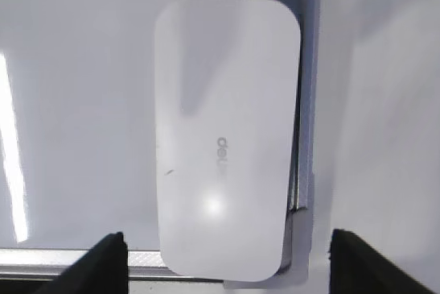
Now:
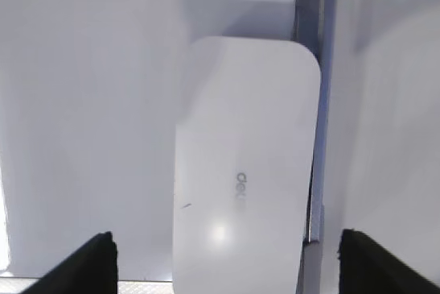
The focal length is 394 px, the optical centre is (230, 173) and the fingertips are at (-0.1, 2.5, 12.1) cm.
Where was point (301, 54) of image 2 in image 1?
[278, 11]
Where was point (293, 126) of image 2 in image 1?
[273, 88]
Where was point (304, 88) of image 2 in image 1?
[282, 47]
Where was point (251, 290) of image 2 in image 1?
[238, 256]
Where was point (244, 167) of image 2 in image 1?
[224, 132]
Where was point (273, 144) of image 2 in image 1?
[252, 108]
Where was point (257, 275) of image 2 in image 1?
[243, 241]
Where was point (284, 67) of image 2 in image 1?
[261, 25]
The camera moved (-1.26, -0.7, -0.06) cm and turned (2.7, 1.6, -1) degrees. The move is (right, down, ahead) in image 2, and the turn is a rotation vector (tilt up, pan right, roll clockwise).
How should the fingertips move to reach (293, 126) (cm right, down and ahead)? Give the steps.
Match in image 1: (273, 88)
Lens distortion: small
With the camera's turn undone = (273, 88) rotated by (-2.7, -1.6, 1) degrees = (263, 108)
Parallax in x = 263 - 293 = -30 px
Pixels from centre = 263 - 230 = 33 px
Depth = (focal length * move right - pixels from centre * move ahead) / parallax = (394 * (-1.26) - 33 * (-0.06)) / (-30) = (-496.44 - (-1.98)) / (-30) = -494.46 / (-30) = 16.5 cm
Right of the camera = (x - centre x) * depth / focal length = (293 - 230) * 16.5 / 394 = 2.6 cm
Down from the camera = (y - centre y) * depth / focal length = (126 - 173) * 16.5 / 394 = -2.0 cm
From the fingertips = (right, down, depth) - fingertips = (2.6, -2.0, 16.5) - (-0.1, 2.5, 12.1) = (2.7, -4.5, 4.4) cm
Would the fingertips close on that exact spot? no
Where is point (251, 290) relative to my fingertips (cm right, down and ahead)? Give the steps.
Match in image 1: (238, 256)
Lens distortion: small
With the camera's turn undone = (238, 256) rotated by (-2.7, -1.6, 1) degrees = (225, 276)
Parallax in x = 225 - 251 = -26 px
Pixels from centre = 225 - 230 = -5 px
Depth = (focal length * move right - pixels from centre * move ahead) / parallax = (394 * (-1.26) - (-5) * (-0.06)) / (-26) = (-496.44 - 0.3) / (-26) = -496.74 / (-26) = 19.1 cm
Right of the camera = (x - centre x) * depth / focal length = (251 - 230) * 19.1 / 394 = 1.0 cm
Down from the camera = (y - centre y) * depth / focal length = (290 - 173) * 19.1 / 394 = 5.7 cm
From the fingertips = (right, down, depth) - fingertips = (1.0, 5.7, 19.1) - (-0.1, 2.5, 12.1) = (1.1, 3.2, 7.0) cm
Would the fingertips close on that exact spot? no
